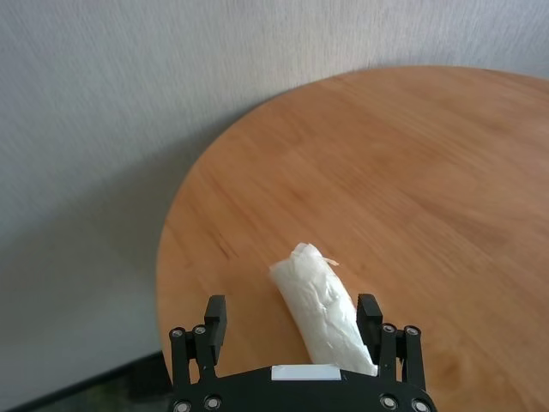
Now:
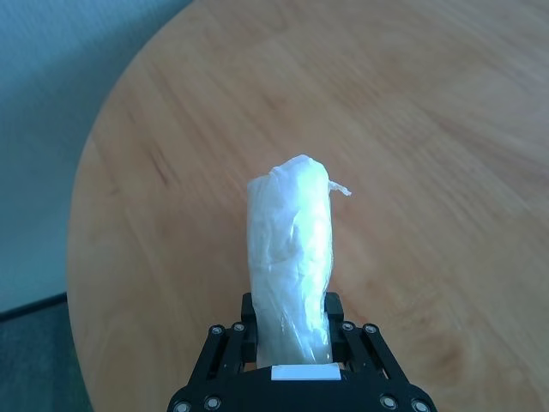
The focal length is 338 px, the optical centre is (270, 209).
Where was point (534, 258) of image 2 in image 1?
[501, 295]
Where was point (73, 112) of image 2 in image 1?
[127, 207]
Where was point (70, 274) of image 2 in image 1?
[161, 327]
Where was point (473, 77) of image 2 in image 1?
[440, 171]
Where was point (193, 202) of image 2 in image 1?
[249, 270]
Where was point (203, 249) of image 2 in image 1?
[260, 303]
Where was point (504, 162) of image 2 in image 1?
[470, 229]
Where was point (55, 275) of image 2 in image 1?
[80, 360]
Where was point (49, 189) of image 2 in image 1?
[94, 273]
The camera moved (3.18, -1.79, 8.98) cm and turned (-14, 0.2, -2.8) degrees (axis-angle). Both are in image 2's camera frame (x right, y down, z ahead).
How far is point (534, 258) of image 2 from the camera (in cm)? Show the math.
In image 1: (501, 295)
Lens distortion: small
With the camera's turn undone = (501, 295) rotated by (14, -0.2, 2.8) degrees = (489, 221)
Disparity in x = 489 − 534 = -45 px
Pixels from centre = 489 − 270 = 219 px
Depth = (focal length × move right − pixels from centre × move ahead) ÷ disparity = (338 × 3.18 − 219 × 8.98) ÷ (-45) = (1074.84 − 1966.62) ÷ (-45) = -891.78 ÷ (-45) = 19.8 cm
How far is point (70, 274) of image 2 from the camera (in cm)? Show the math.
In image 1: (161, 327)
Lens distortion: small
With the camera's turn undone = (161, 327) rotated by (14, -0.2, 2.8) degrees = (162, 235)
Disparity in x = 162 − 70 = 92 px
Pixels from centre = 162 − 270 = -108 px
Depth = (focal length × move right − pixels from centre × move ahead) ÷ disparity = (338 × 3.18 − (-108) × 8.98) ÷ 92 = (1074.84 − (-969.84)) ÷ 92 = 2044.68 ÷ 92 = 22.2 cm
